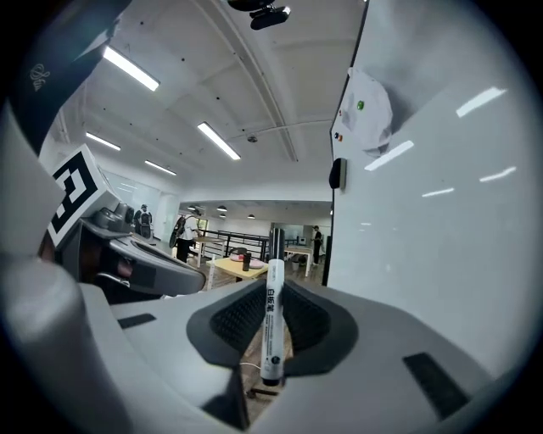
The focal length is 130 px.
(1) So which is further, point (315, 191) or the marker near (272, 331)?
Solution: Point (315, 191) is the farther one.
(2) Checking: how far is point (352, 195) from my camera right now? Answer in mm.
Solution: Depth: 360 mm.
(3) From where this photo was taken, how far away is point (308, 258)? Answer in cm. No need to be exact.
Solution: 349 cm from the camera.
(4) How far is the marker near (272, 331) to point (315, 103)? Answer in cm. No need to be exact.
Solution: Straight line: 273 cm.
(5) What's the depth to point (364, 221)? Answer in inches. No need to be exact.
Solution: Point (364, 221) sits about 11 in away.
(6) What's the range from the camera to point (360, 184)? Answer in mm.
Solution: It's about 312 mm away.
